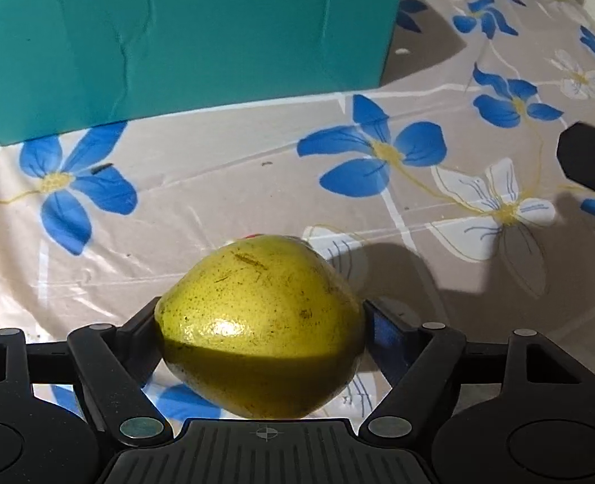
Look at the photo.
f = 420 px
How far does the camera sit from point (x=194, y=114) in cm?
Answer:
26.3 cm
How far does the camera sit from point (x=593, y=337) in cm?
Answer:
20.9 cm
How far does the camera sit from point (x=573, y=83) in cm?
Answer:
35.4 cm
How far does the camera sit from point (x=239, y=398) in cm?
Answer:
11.0 cm
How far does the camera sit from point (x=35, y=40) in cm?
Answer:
17.9 cm
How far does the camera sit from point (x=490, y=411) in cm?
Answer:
6.7 cm
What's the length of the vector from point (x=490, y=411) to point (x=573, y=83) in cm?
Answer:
43.3 cm
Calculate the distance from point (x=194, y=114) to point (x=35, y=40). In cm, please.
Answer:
11.6 cm
